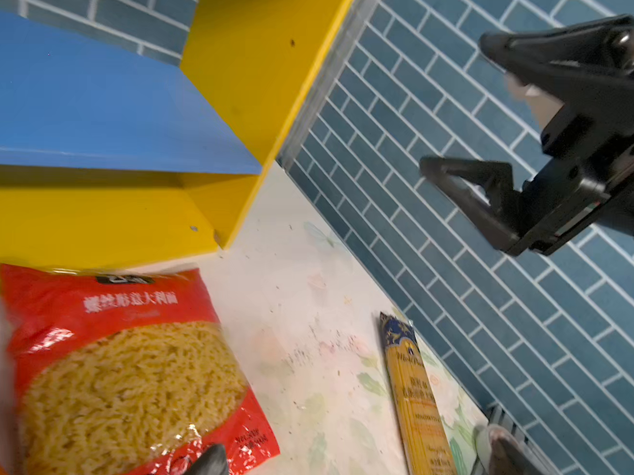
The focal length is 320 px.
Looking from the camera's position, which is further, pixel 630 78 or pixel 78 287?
pixel 78 287

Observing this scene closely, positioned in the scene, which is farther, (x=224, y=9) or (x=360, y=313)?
(x=360, y=313)

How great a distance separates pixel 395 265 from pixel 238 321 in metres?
0.405

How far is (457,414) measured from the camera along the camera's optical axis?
0.513 metres

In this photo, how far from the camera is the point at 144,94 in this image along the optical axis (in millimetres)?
401

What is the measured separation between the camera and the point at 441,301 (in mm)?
653

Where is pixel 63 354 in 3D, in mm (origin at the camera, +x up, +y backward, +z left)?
(-86, -272, 194)

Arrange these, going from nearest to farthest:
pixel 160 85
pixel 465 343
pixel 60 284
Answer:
pixel 60 284, pixel 160 85, pixel 465 343

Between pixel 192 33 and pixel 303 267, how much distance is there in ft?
1.132

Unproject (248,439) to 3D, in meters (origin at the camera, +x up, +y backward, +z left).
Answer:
(-0.179, -0.302, 0.062)

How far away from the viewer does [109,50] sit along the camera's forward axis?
1.401ft

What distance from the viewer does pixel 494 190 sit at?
21.0 centimetres

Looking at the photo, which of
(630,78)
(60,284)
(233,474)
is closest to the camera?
(630,78)

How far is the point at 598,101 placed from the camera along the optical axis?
13.1cm

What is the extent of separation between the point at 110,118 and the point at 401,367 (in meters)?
0.457

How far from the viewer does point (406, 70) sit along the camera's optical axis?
659 mm

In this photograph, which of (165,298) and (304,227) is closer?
(165,298)

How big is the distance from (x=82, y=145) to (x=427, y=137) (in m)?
0.549

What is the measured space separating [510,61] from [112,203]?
1.489ft

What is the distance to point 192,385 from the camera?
0.989ft

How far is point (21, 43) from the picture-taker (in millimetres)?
347

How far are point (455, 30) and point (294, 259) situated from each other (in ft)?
1.592

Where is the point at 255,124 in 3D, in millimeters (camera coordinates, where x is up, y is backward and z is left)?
(129, -432, 74)
